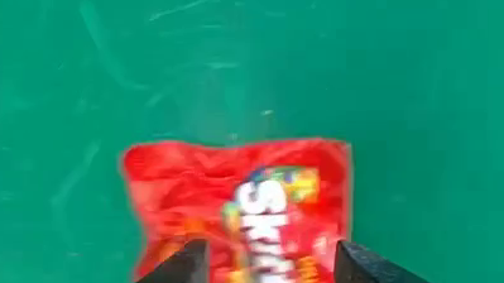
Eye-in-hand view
- up or down, tool frame, gripper line to the red candy packet at [258, 197], how far
(Unit: centimetres) No need to be exact.
- 1 cm up
